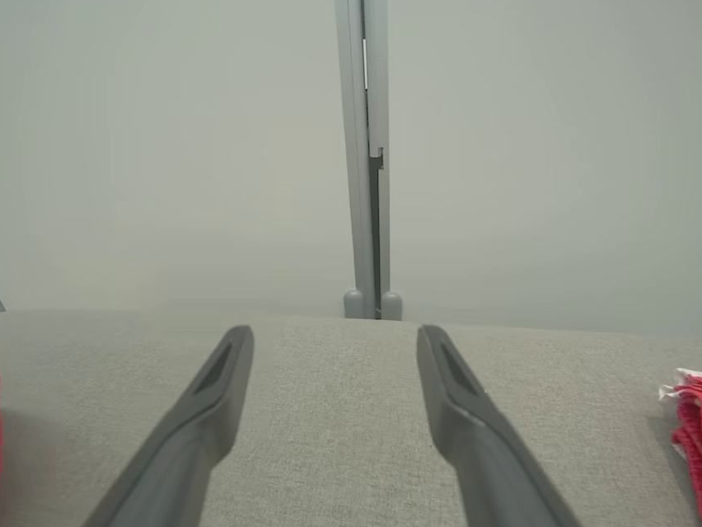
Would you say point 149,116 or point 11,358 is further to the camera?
point 149,116

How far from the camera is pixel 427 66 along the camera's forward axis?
61.6 centimetres

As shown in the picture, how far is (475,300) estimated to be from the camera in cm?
75.0

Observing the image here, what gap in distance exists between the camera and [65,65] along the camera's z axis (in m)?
0.715

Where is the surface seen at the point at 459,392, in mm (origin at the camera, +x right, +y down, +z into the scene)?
(22, 27, 84)

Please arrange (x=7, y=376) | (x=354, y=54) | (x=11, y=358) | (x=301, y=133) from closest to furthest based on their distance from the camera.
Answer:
(x=7, y=376), (x=11, y=358), (x=354, y=54), (x=301, y=133)

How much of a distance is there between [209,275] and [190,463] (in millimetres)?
822

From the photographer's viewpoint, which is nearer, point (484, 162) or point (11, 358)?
point (11, 358)

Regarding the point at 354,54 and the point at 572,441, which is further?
the point at 354,54

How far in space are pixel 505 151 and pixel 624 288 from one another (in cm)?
30.3

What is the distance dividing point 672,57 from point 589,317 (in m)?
0.394

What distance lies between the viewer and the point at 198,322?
481mm

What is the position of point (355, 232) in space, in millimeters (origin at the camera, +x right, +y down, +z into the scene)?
(6, -55, 746)

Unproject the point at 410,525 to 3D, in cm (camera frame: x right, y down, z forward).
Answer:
(3.5, 15.1, 22.3)

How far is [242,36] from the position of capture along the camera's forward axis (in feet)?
2.127

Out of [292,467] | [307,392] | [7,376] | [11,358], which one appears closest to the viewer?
[292,467]

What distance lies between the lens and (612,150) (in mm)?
611

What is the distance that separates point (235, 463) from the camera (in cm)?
26.7

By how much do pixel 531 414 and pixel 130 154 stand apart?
78.7 cm

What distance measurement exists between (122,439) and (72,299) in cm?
83.0

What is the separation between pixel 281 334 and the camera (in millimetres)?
439

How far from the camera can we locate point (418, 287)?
0.763 metres

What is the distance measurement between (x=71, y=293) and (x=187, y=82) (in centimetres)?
60.3
